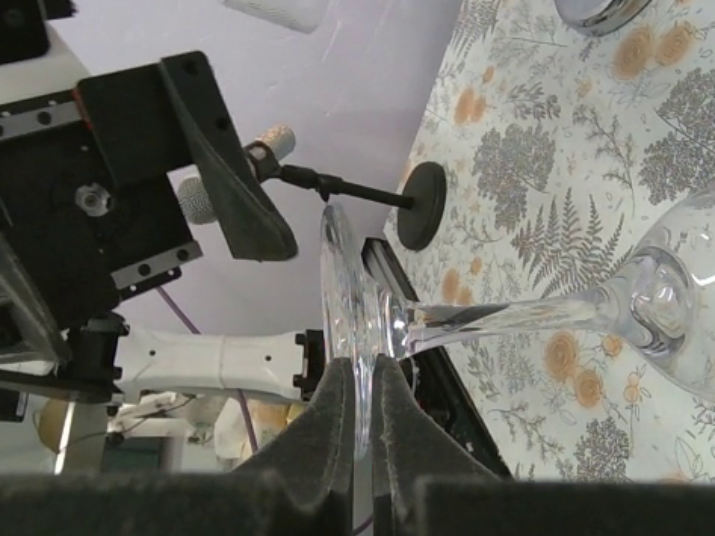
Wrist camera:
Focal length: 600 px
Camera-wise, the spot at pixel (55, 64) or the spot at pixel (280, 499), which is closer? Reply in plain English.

Comparing the spot at pixel (55, 64) and the spot at pixel (280, 499), the smaller distance from the camera belongs to the spot at pixel (280, 499).

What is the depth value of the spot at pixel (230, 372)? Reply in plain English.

Along the camera's viewing axis, the spot at pixel (230, 372) is 62.7 centimeters out.

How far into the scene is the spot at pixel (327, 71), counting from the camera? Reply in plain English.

The distance from the camera to the spot at pixel (327, 71) is 82.0 centimeters.

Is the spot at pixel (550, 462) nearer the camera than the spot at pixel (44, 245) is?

No

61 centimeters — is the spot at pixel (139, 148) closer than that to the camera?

Yes

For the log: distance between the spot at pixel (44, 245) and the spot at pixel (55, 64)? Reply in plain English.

Going straight from the spot at pixel (44, 245) to the spot at pixel (55, 64) covers 8.4 centimeters.

